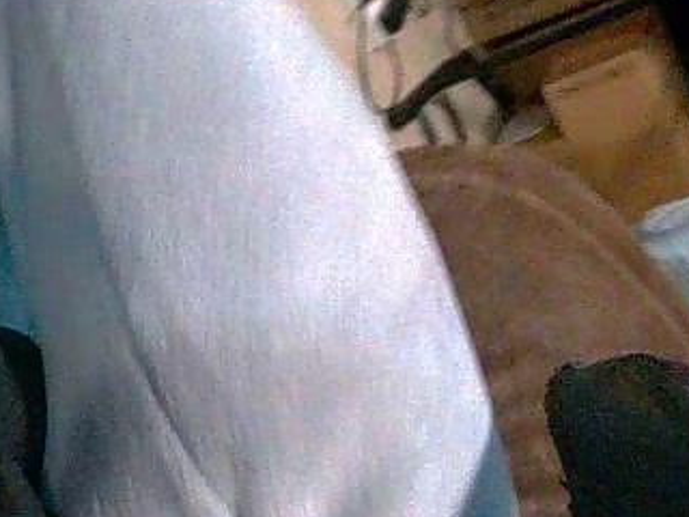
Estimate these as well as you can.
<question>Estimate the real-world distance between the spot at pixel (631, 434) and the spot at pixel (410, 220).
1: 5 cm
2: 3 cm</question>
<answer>2</answer>
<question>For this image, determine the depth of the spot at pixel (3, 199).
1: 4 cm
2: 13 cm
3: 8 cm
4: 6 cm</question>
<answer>3</answer>
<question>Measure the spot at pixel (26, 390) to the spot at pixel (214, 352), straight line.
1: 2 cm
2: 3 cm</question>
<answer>1</answer>
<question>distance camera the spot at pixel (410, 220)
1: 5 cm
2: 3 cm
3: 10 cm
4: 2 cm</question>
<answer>3</answer>
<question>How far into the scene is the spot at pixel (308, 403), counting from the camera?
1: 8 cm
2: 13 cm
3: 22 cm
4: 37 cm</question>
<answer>1</answer>
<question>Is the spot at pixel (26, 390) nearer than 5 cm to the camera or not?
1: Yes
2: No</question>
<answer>2</answer>
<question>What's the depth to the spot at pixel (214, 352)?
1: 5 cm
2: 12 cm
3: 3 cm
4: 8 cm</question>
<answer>4</answer>
